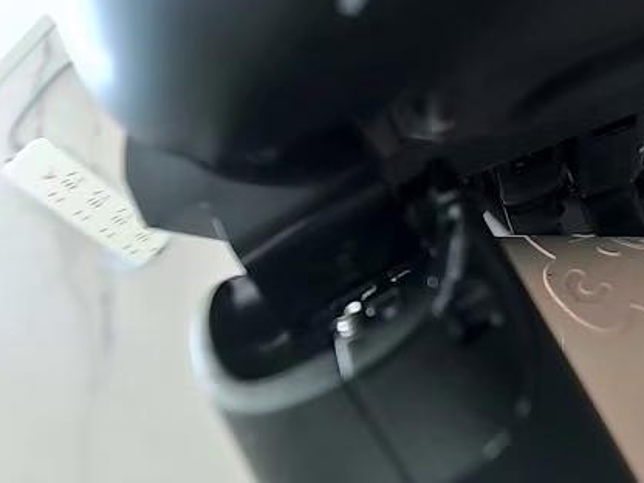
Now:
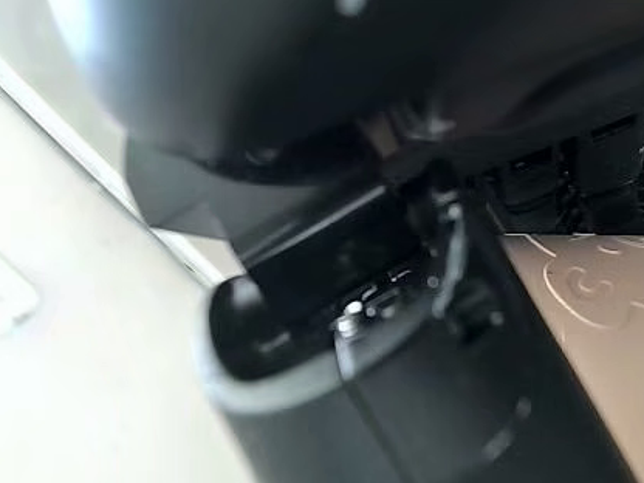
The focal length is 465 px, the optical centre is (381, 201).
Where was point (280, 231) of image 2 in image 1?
moved
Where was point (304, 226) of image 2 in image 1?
moved
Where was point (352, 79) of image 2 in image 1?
on the gripper
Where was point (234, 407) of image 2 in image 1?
on the gripper
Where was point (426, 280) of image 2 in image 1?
on the gripper
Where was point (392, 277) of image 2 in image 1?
on the gripper
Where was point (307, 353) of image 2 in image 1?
on the gripper
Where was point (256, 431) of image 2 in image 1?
on the gripper
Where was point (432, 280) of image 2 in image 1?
on the gripper
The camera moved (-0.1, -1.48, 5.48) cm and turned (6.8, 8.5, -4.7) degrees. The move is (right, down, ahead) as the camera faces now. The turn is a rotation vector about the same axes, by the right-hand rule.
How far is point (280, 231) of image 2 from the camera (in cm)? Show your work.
Match in image 1: it moved, so can't triangulate
Estimated depth ~ 7.1 cm
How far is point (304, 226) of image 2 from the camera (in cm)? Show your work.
Match in image 1: it moved, so can't triangulate
Estimated depth ~ 7.1 cm
